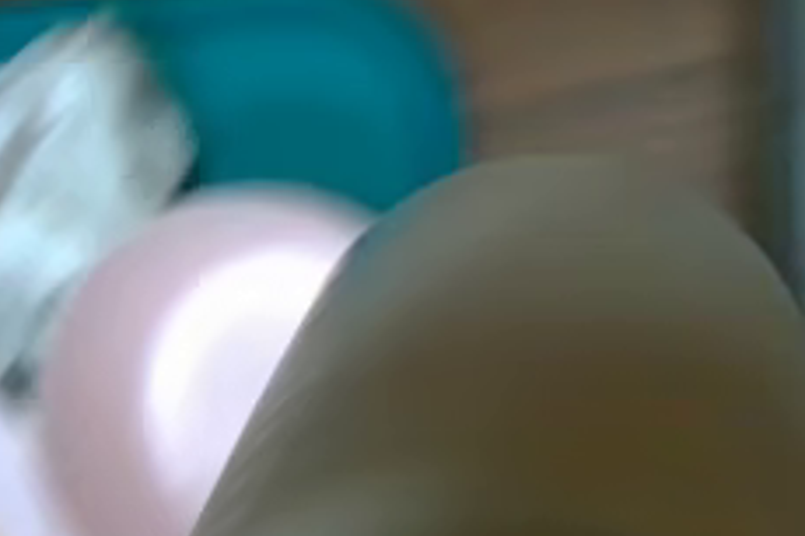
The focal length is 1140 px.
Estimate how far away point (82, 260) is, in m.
0.344
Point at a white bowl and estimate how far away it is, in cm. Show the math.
Pixel: (180, 317)
Edge pixels: (73, 523), (259, 186)
Apparent size = √((259 - 73)² + (523 - 186)²) = 385 px
Physical size ≈ 11.5 cm
Depth = focal length · physical size / apparent size = 1140 · 11.5 / 385 = 34.1 cm
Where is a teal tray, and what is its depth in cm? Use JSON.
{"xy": [306, 71], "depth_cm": 35.4}
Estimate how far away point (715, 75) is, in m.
0.346
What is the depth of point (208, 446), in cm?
34.1
